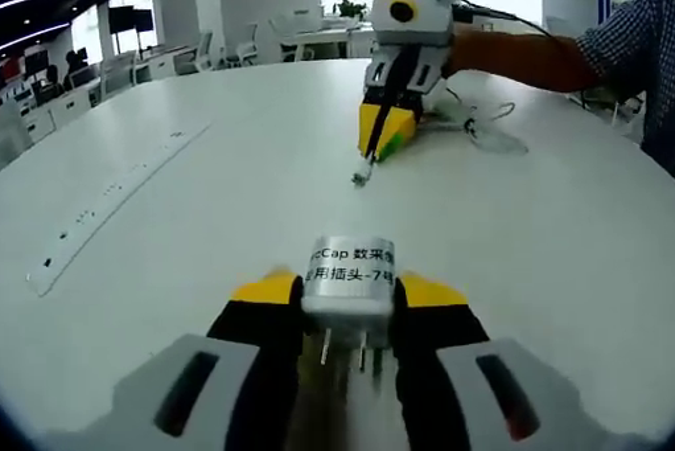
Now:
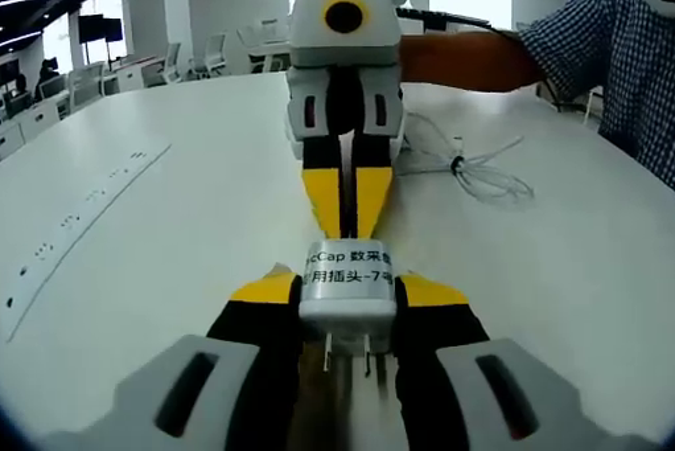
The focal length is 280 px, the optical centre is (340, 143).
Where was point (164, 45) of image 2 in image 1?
[196, 35]
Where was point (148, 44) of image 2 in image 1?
[179, 34]
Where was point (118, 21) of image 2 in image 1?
[148, 12]
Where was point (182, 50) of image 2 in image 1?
[214, 40]
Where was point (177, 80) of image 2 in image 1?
[209, 68]
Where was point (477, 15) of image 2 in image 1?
[508, 8]
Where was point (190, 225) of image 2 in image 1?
[227, 194]
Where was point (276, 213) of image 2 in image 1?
[306, 185]
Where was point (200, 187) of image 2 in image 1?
[236, 162]
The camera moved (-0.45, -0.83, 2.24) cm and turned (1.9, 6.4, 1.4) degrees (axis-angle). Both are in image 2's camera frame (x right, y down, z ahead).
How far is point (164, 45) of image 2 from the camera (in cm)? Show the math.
In image 1: (196, 35)
Lens distortion: too large to triangulate
Depth by eye ≈ 328.1 cm
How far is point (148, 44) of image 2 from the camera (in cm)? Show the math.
In image 1: (179, 34)
Lens distortion: too large to triangulate
Depth by eye ≈ 326.5 cm
